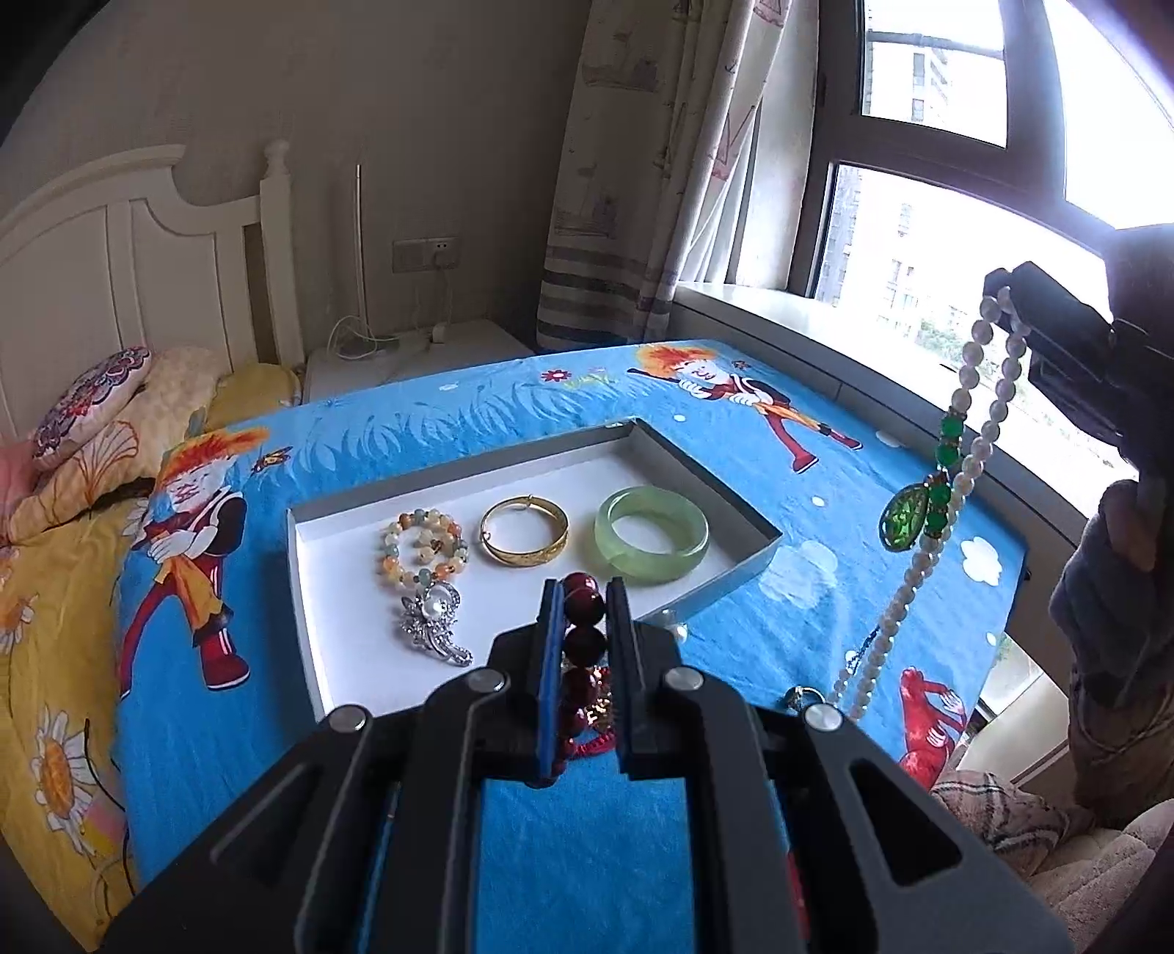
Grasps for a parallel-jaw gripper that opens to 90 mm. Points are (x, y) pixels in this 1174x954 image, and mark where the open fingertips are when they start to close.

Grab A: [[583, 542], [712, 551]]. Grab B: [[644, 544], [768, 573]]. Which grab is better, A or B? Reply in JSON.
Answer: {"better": "A", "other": "blocked"}

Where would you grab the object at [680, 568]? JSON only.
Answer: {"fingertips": [[586, 525], [712, 556]]}

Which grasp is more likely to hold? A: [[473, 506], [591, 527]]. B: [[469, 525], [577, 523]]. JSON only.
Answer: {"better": "B", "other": "blocked"}

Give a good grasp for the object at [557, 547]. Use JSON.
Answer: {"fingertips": [[508, 583], [550, 497]]}

